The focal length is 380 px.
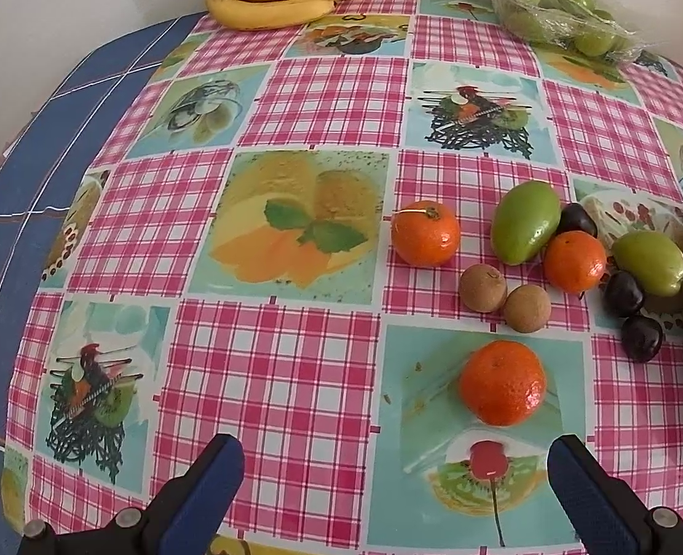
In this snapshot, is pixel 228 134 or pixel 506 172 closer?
pixel 506 172

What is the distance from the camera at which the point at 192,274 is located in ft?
0.759

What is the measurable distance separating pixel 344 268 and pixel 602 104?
0.983ft

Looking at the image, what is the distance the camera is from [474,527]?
0.146m

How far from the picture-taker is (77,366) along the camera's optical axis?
21.5 centimetres

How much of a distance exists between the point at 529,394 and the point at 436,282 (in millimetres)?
84

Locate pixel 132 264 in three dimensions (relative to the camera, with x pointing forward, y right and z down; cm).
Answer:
(24.3, -15.1, -1.4)

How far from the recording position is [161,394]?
198 millimetres

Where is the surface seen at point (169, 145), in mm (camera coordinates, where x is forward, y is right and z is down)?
(295, -153, -119)

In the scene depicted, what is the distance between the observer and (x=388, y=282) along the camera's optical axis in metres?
0.213

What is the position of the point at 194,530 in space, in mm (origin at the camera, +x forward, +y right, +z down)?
(70, -37, 57)

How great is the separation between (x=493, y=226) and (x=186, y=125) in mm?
274

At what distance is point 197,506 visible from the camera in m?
0.074

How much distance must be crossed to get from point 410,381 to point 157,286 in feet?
0.566

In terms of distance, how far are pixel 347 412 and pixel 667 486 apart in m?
0.199

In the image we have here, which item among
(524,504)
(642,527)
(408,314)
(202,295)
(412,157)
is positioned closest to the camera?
(642,527)

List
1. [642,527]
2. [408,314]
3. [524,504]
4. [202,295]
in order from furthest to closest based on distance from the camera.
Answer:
[202,295] > [408,314] > [524,504] > [642,527]

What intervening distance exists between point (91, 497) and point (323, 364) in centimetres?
18.1

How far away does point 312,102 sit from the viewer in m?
0.294

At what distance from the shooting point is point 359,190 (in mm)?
245

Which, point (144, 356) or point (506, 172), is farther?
point (506, 172)

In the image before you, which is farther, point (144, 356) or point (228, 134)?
point (228, 134)

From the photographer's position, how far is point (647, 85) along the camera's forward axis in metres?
0.292
